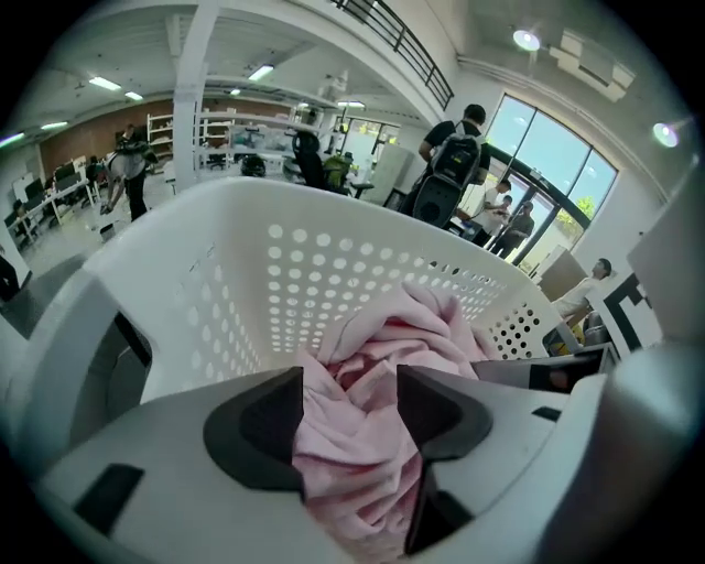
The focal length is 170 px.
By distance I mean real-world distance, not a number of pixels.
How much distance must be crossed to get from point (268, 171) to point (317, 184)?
1.556 m

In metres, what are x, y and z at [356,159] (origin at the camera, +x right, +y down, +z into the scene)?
(0.165, -4.902, 5.558)

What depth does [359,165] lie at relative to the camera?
553.8 cm

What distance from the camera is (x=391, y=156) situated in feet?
14.195

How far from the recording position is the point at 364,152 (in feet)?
17.331

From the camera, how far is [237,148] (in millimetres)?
1449

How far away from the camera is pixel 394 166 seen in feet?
14.416

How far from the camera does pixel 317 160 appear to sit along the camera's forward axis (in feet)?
3.600

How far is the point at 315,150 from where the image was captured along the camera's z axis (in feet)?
3.469

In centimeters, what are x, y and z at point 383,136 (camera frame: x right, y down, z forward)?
(112.0, -529.3, 468.2)

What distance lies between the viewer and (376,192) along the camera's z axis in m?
5.084

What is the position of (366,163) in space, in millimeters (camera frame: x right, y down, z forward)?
(523, -4519, 5357)

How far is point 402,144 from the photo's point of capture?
4.281 m
